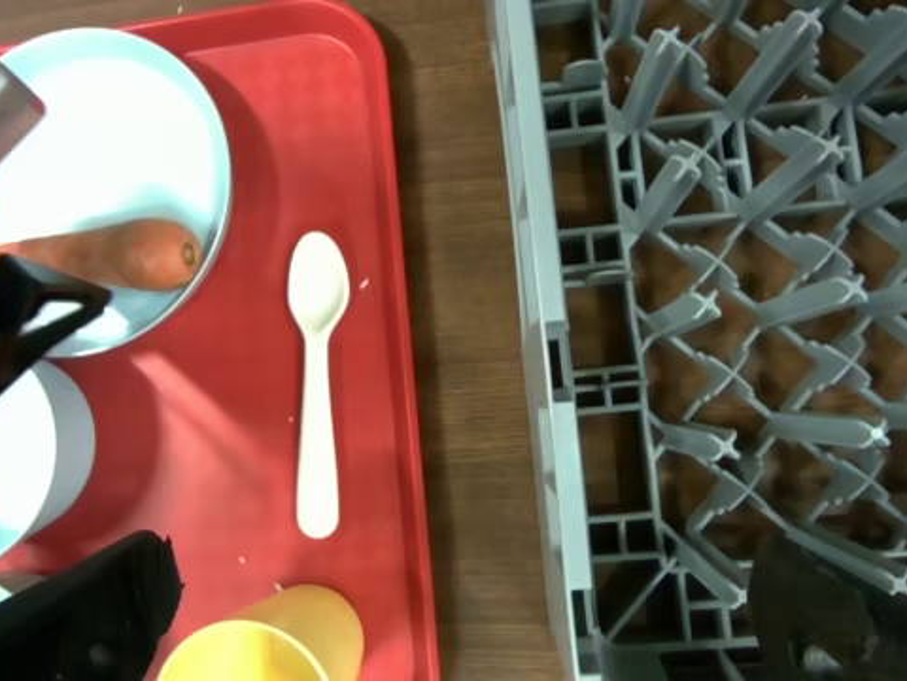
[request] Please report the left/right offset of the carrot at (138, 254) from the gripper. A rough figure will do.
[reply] left 16 centimetres
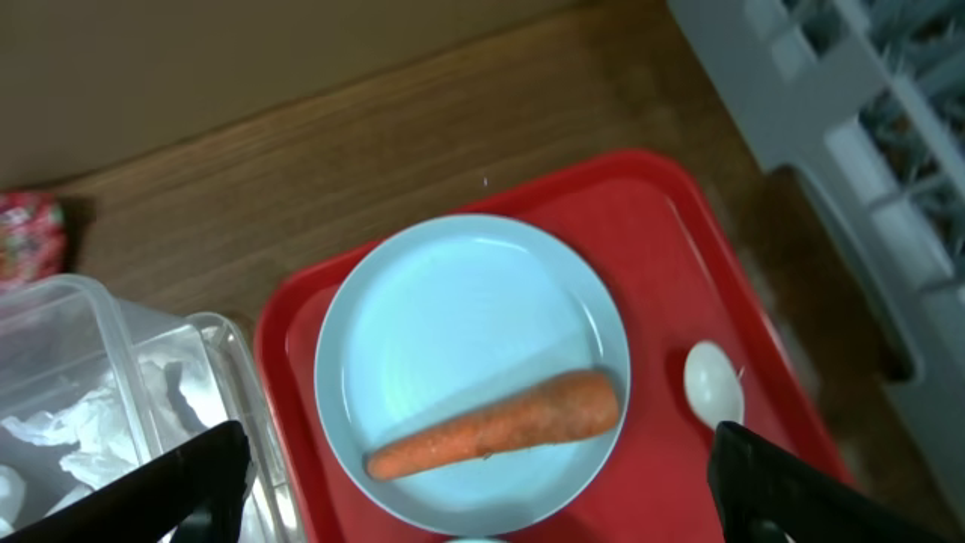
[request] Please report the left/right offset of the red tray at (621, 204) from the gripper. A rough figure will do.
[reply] right 9 centimetres
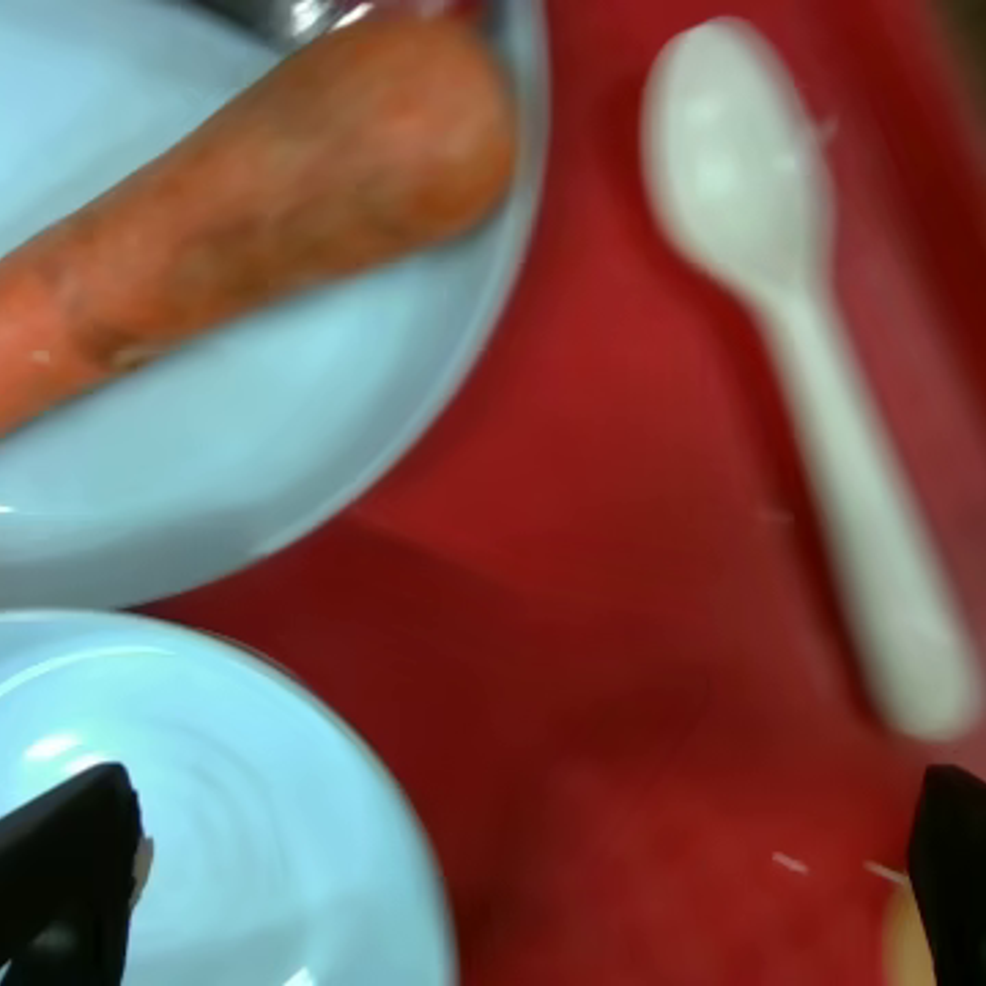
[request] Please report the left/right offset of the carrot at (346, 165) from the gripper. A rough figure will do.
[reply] left 3 centimetres
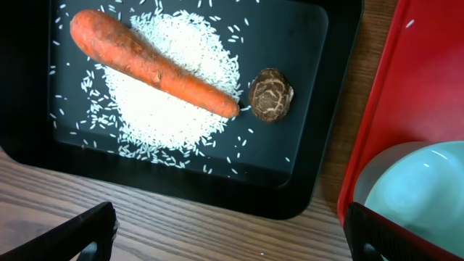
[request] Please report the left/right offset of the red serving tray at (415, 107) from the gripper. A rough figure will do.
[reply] right 16 centimetres
